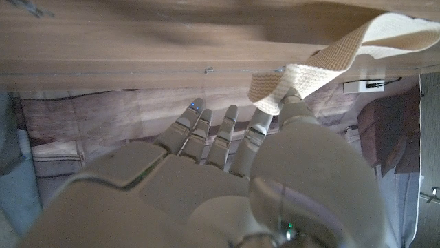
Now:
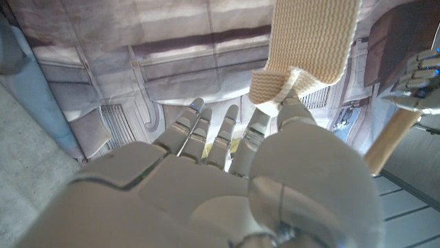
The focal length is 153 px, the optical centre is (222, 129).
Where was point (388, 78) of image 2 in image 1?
[387, 160]
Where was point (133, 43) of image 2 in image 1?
[131, 138]
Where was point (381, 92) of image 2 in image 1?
[385, 174]
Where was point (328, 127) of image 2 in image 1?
hidden
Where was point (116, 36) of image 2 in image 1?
[116, 132]
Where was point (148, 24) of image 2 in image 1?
[148, 121]
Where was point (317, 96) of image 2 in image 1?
hidden
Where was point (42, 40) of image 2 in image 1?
[45, 138]
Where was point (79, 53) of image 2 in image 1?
[77, 146]
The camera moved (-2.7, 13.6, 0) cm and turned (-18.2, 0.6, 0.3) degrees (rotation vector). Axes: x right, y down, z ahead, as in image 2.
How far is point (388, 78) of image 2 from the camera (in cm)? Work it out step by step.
Match in image 1: (387, 160)
Lens distortion: small, but non-square pixels can throw off triangulation
Estimated depth ≈ 81.5 cm
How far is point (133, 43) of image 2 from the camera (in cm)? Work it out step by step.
Match in image 1: (131, 138)
Lens distortion: small, but non-square pixels can throw off triangulation
Estimated depth ≈ 54.8 cm
